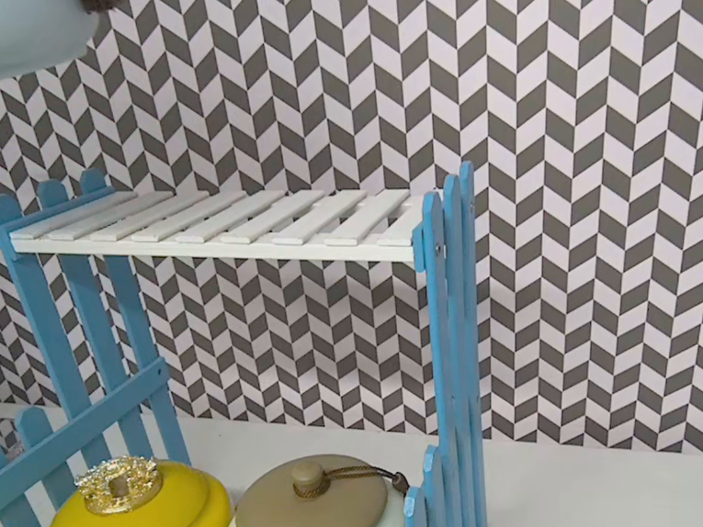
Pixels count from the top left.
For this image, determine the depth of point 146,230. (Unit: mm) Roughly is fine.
388 millimetres
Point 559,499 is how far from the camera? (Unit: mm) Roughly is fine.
528 millimetres
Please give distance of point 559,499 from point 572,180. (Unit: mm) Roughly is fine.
267 millimetres
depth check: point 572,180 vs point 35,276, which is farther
point 572,180
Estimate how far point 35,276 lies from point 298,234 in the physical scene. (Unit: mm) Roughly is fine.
221 millimetres
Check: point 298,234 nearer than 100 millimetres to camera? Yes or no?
no
